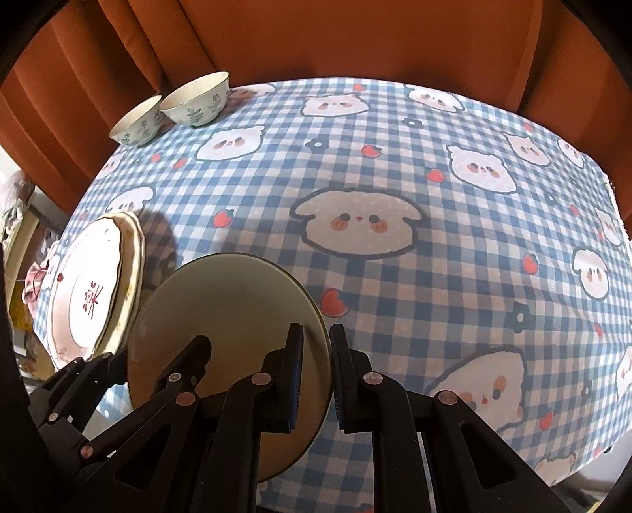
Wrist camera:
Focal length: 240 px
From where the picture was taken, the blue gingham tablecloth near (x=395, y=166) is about 24.3 cm away.
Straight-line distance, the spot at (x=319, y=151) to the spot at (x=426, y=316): 21.3 cm.
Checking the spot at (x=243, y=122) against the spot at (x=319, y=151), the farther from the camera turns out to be the spot at (x=243, y=122).
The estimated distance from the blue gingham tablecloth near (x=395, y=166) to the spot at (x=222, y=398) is 26.4 cm.
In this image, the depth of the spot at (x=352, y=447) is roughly 14.2 cm.
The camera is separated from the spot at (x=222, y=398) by 7.2 cm.
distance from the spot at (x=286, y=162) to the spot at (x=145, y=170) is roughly 25.5 cm
